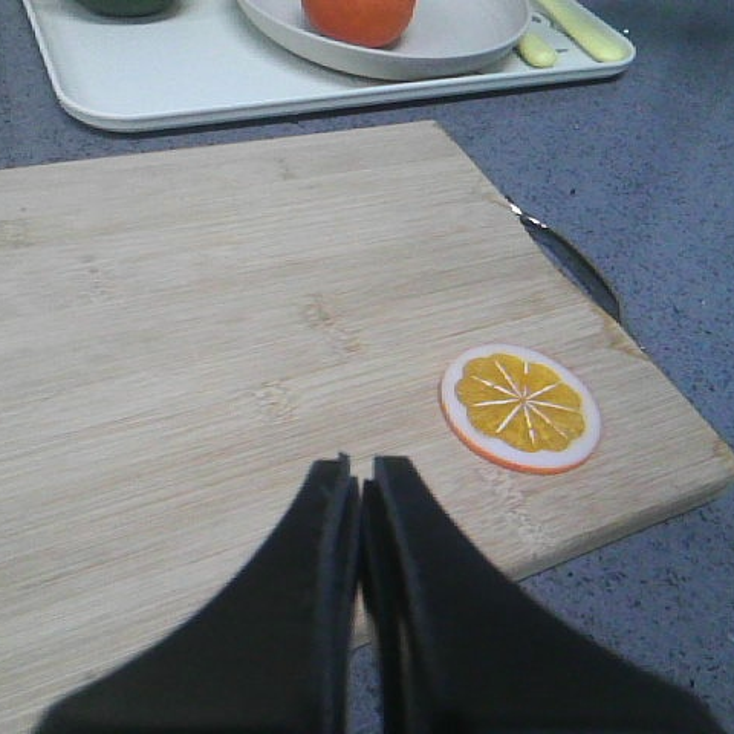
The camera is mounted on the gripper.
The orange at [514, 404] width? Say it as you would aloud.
six centimetres
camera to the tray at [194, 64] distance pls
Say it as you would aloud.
forty-four centimetres
